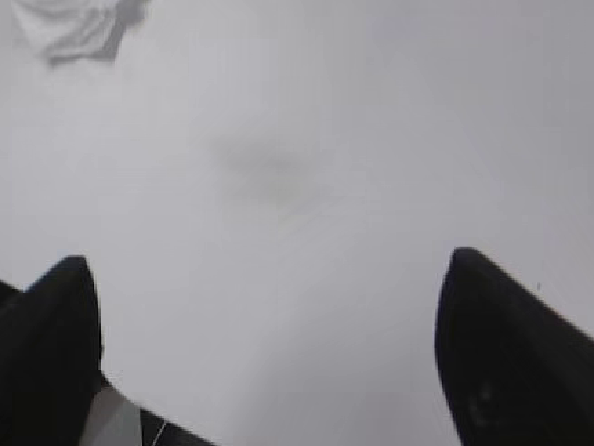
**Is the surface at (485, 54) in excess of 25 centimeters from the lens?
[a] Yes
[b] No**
a

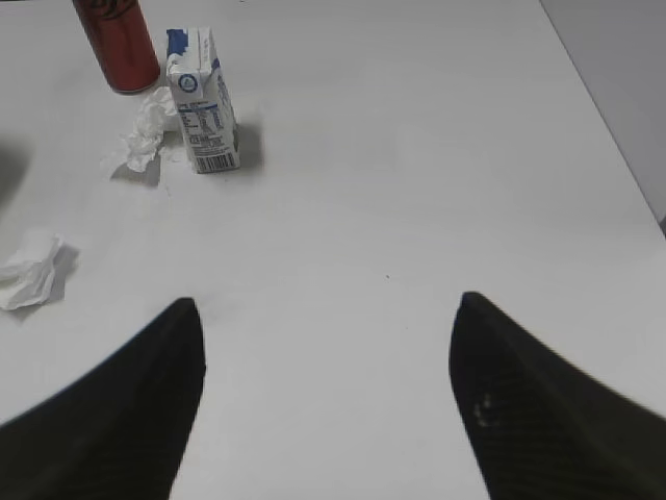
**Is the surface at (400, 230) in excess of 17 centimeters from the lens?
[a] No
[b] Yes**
b

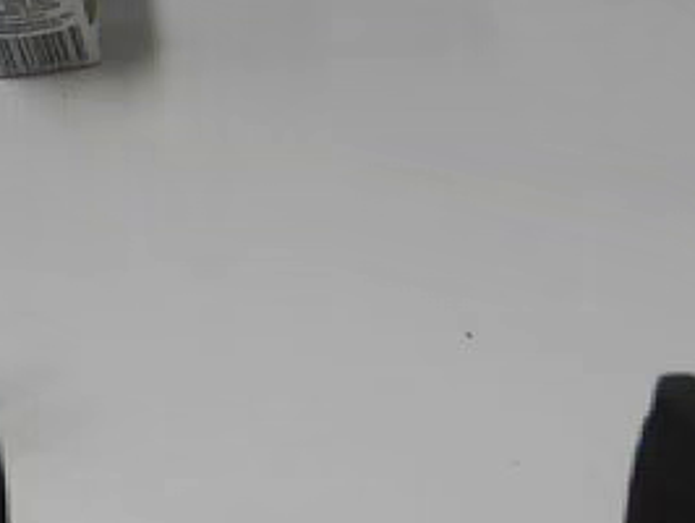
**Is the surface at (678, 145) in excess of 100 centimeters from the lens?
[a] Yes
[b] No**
b

